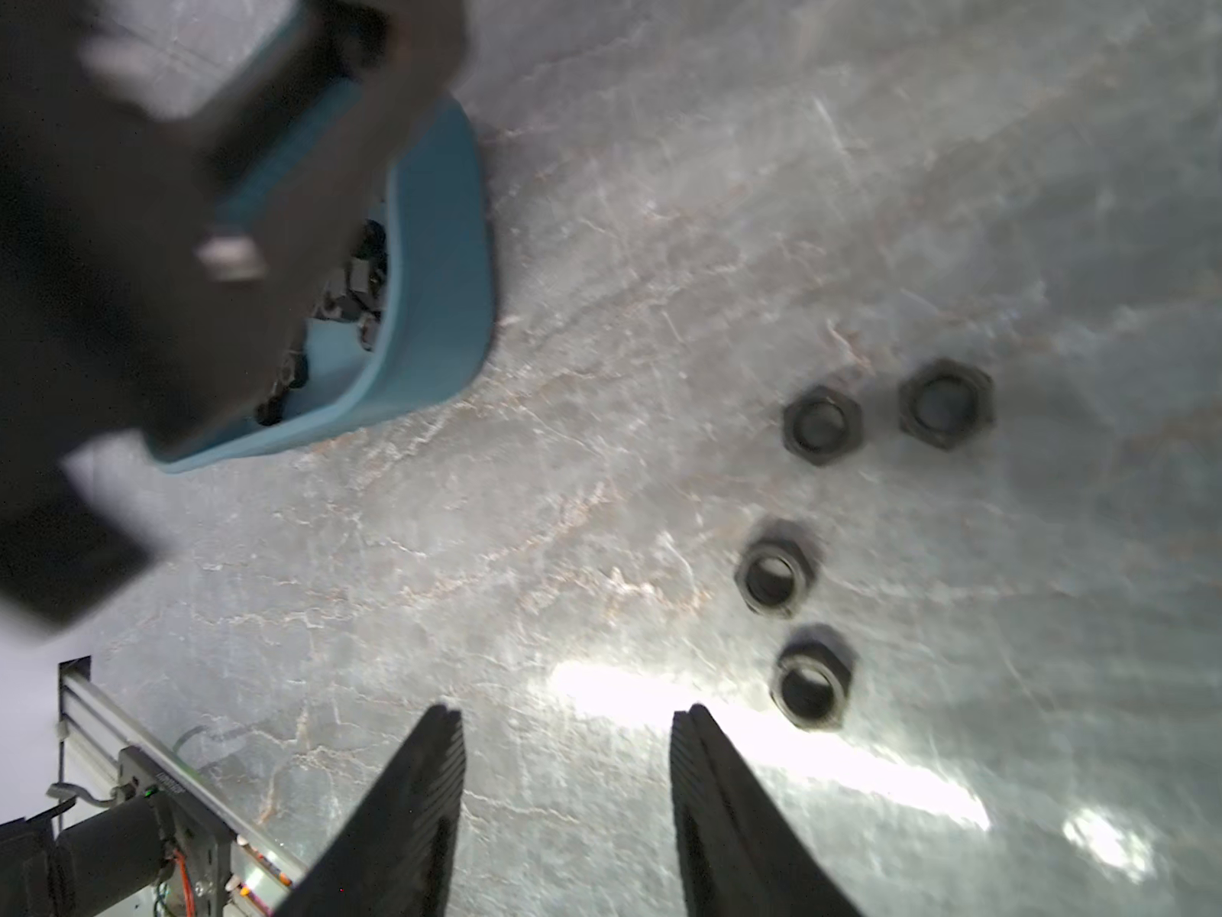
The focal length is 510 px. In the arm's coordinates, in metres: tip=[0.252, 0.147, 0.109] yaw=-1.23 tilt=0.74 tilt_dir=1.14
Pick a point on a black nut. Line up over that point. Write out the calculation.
Black nut: pixel (947, 396)
Spot straight below the gripper: (716, 615)
Error right in the image ≈ 0.064 m
Error up in the image ≈ 0.066 m
Image right, in the arm's axes = (cos(yaw), sin(yaw)) = (cos(-1.23), sin(-1.23)) = (0.334, -0.942)
Image up, in the arm's axes = (-sin(yaw), cos(yaw)) = (0.942, 0.334)
Move = error right × image right + error up × image up = 0.064 × (0.334, -0.942) + 0.066 × (0.942, 0.334) = (0.084, -0.038) m
New position = tip + move = (0.252, 0.147) + (0.084, -0.038) = (0.336, 0.109) m
Distance to move = √(0.084² + (-0.038)²) = 0.092 m
Lined up to begin with (within 0.02 m)? 0.092 ≥ 0.02, so no
